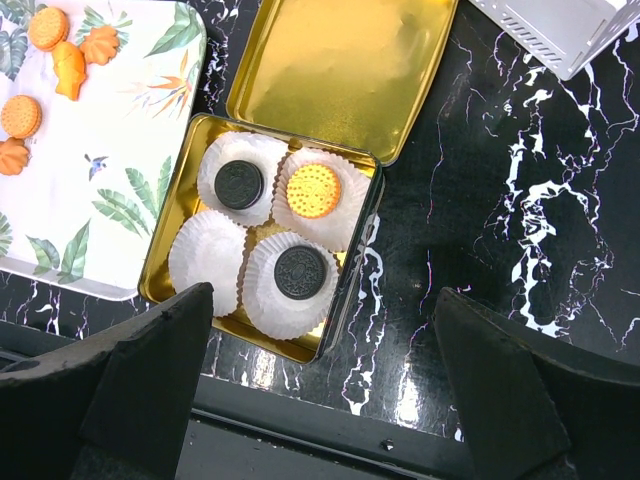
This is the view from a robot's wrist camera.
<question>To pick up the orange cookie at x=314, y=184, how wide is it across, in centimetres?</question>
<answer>Close to 4.7 centimetres.</answer>
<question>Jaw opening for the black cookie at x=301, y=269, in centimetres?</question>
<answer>4.7 centimetres wide.</answer>
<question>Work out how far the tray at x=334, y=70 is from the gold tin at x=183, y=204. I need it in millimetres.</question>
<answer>Close to 185 millimetres.</answer>
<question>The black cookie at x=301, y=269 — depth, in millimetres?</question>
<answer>Close to 336 millimetres.</answer>
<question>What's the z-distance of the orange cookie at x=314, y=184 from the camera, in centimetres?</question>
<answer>Estimated at 33.8 centimetres.</answer>
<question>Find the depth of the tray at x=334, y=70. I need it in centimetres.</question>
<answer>Approximately 35.8 centimetres.</answer>
